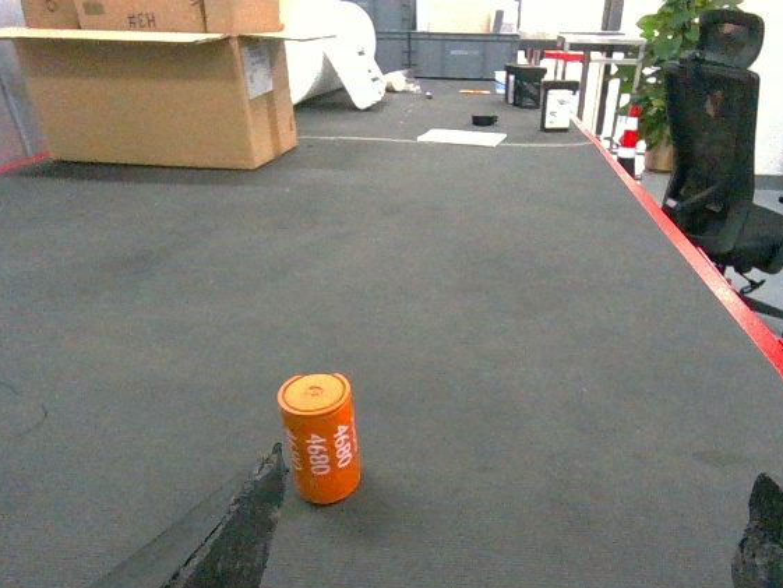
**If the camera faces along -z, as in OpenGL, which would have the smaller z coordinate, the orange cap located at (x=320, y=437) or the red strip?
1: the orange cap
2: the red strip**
2

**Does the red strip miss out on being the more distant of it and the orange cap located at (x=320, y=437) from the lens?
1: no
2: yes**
1

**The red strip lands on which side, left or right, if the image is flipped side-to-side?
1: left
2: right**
1

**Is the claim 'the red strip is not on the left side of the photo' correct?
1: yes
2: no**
1

